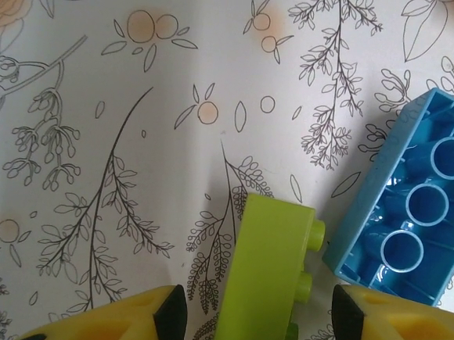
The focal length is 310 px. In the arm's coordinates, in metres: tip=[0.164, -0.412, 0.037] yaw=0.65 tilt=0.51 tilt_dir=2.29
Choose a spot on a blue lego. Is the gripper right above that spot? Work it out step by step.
Blue lego: at (408, 228)
Going straight down, the gripper lands at: (259, 299)
Offset right in the picture ≈ 0.049 m
Offset up in the picture ≈ 0.021 m
Picture right, in the arm's axes = (cos(yaw), sin(yaw)) = (cos(0.65), sin(0.65)) = (0.796, 0.605)
Picture up, in the arm's axes = (-sin(yaw), cos(yaw)) = (-0.605, 0.796)
Move = offset right * picture right + offset up * picture up = 0.049 * (0.796, 0.605) + 0.021 * (-0.605, 0.796) = (0.026, 0.046) m
New position = tip + move = (0.164, -0.412) + (0.026, 0.046) = (0.190, -0.366) m
Distance to move = sqrt(0.026^2 + 0.046^2) = 0.053 m
Lined up (within 0.02 m)? 0.053 >= 0.02, so no
